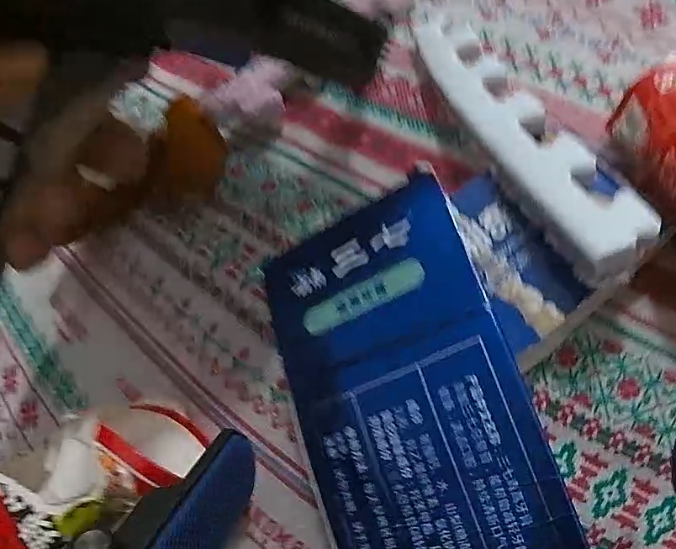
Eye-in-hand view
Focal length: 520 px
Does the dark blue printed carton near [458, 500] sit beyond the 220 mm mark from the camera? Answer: No.
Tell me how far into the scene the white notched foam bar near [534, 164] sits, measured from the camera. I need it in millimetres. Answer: 145 mm.
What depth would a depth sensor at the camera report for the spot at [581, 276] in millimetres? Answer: 135 mm.
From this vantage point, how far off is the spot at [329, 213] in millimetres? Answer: 199 mm.
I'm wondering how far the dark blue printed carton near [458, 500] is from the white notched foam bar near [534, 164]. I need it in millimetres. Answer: 98 mm.
